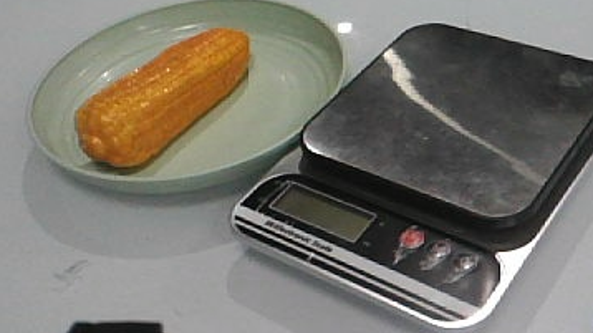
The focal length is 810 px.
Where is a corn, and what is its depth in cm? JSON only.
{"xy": [128, 123], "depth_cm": 45.7}
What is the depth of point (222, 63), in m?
0.509
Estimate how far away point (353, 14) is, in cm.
61.1
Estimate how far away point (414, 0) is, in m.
0.618
